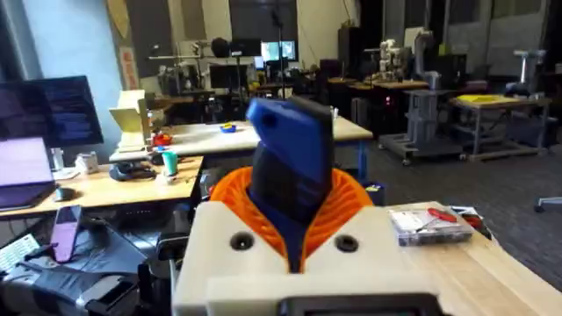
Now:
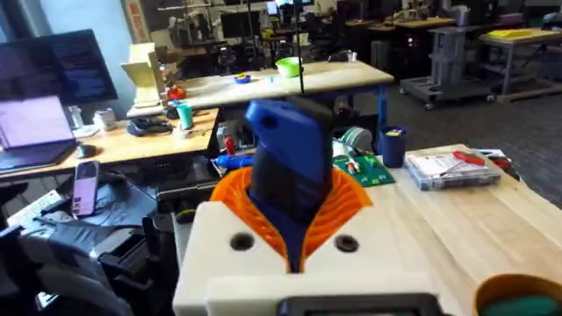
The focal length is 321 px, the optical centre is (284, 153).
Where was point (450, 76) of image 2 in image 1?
[424, 135]
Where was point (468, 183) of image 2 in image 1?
[442, 239]
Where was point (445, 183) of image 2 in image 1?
[421, 238]
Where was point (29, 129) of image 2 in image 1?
[7, 169]
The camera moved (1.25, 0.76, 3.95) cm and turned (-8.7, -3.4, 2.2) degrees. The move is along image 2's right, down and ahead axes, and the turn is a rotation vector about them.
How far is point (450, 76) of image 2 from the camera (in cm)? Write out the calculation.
In image 1: (424, 135)
Lens distortion: small
Without the rotation = (424, 135) rotated by (8.7, 3.4, -2.2) degrees = (449, 78)
Parallax in y = 78 - 76 = 2 px, too small to triangulate
Depth ~ 355.2 cm
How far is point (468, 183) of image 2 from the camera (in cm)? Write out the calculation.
In image 1: (442, 239)
Lens distortion: small
Without the rotation = (442, 239) rotated by (8.7, 3.4, -2.2) degrees = (464, 184)
Parallax in x = 464 - 468 = -4 px, too small to triangulate
Depth ~ 76.1 cm
